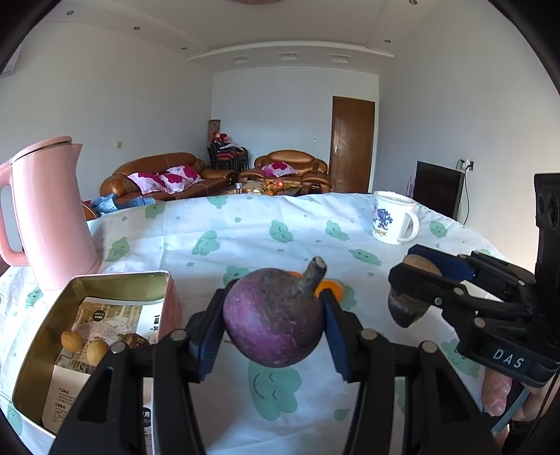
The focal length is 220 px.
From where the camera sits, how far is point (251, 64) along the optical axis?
3.30 m

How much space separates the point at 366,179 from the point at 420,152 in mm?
1952

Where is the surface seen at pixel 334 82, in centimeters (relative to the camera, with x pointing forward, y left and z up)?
(334.2, -122.2, 316.3)

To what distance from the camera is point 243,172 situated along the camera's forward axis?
3.52 m

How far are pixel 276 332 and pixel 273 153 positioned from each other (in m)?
4.12

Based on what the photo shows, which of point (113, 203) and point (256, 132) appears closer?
point (113, 203)

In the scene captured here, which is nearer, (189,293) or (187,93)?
(189,293)

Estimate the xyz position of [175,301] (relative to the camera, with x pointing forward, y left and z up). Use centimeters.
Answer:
(20.1, 10.3, -6.5)

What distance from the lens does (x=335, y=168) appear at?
406.6cm

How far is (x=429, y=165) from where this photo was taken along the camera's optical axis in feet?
4.64

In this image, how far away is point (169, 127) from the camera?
2.92 metres

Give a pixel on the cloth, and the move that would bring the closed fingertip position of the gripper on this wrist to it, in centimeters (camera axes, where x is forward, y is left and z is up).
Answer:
[245,238], offset (26.7, 5.3, 3.7)

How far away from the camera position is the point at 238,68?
351.0 centimetres

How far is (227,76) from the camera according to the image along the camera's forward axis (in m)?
3.63

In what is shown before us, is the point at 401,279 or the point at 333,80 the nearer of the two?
the point at 401,279

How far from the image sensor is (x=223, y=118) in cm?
404.7

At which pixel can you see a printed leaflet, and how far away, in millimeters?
[105, 326], 174 millimeters

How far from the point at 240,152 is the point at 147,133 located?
192.3 cm

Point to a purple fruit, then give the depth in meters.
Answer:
[275,317], 0.084 meters

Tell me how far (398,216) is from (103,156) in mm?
2938

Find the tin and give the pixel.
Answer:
(46,336)
